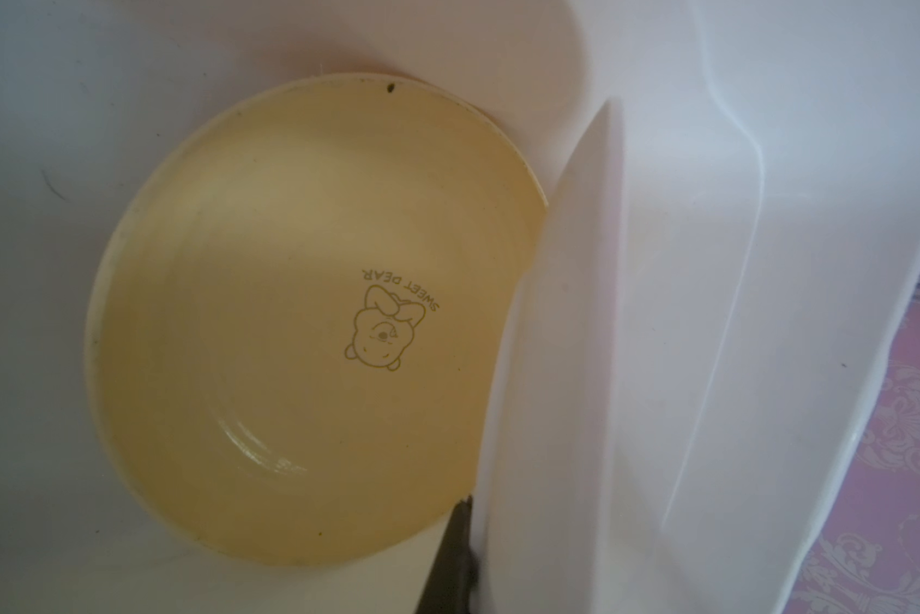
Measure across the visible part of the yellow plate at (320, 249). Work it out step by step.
Actual size ≈ 17.7 cm
Edge pixels: (238, 556), (365, 74)
Size in pixels = √((365 - 238)² + (556 - 74)²) = 498 px
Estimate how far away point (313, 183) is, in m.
0.136
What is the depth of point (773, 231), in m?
0.143
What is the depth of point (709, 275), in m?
0.163
